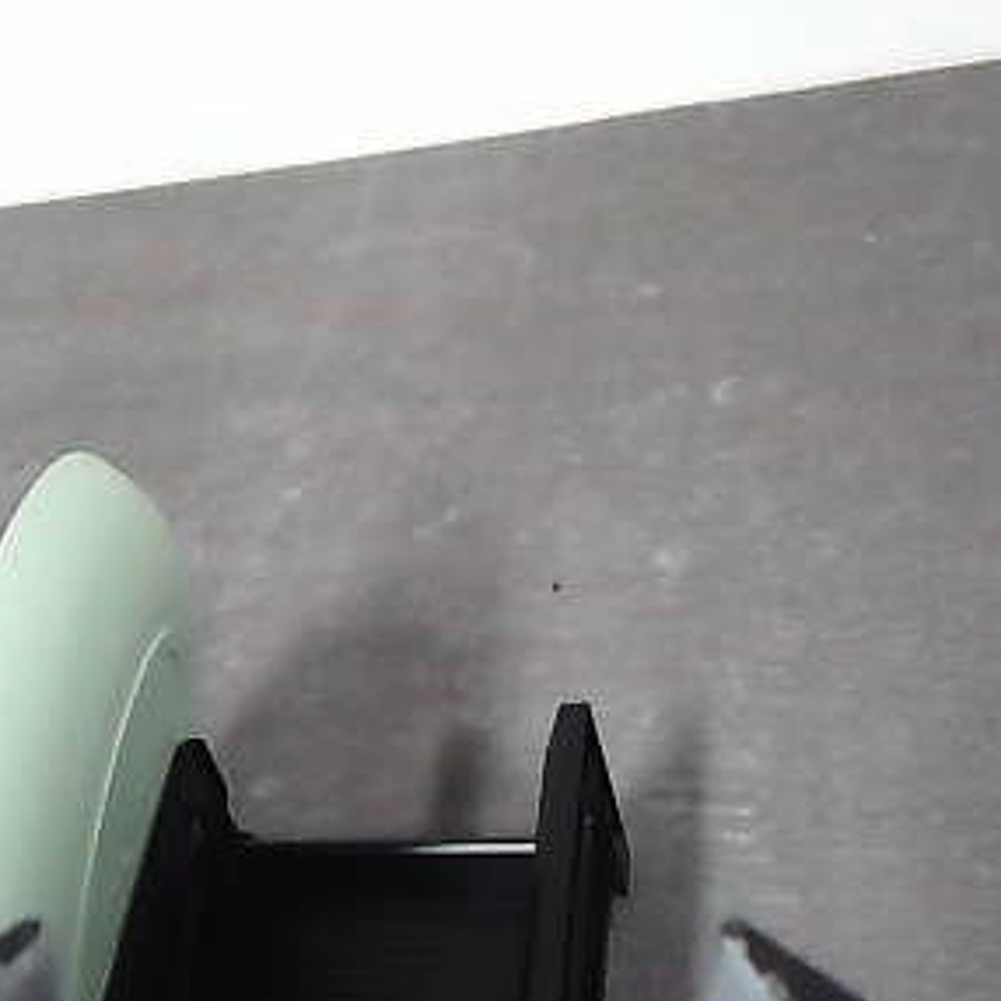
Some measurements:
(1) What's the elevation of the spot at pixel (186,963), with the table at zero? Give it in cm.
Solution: Its height is 2.6 centimetres.
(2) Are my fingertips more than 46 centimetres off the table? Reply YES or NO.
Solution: NO
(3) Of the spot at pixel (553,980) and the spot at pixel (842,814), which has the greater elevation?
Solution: The spot at pixel (553,980) is higher.
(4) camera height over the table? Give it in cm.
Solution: The camera is at 40.3 centimetres.
